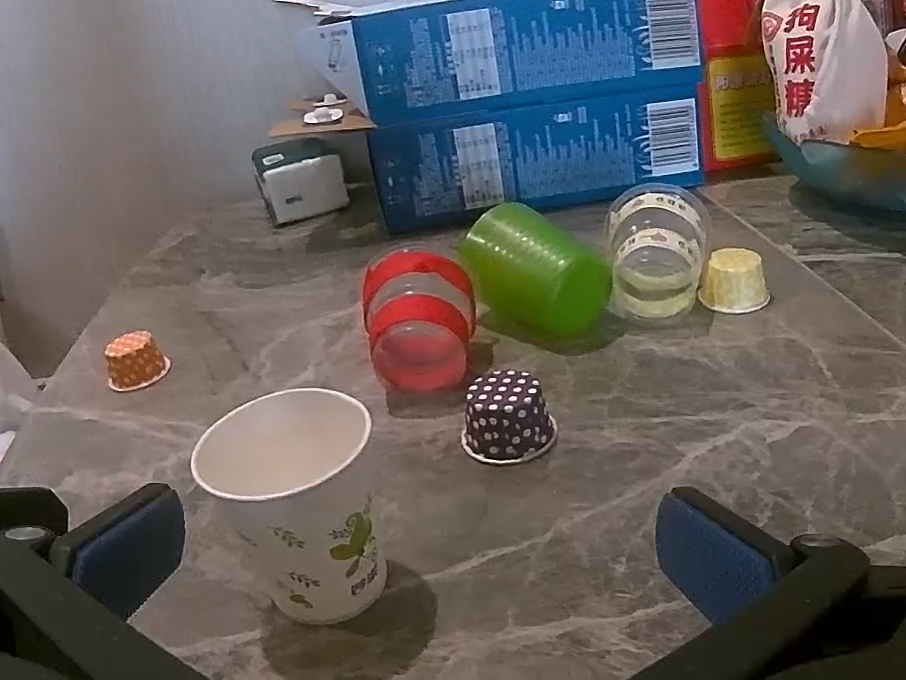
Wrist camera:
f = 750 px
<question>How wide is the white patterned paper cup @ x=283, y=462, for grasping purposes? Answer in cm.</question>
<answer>Around 5.7cm</answer>
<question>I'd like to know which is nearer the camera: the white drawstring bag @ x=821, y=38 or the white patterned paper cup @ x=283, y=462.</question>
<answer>The white patterned paper cup</answer>
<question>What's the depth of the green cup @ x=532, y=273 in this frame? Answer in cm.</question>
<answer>Around 44.8cm</answer>
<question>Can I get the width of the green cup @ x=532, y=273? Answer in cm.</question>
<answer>Around 6.4cm</answer>
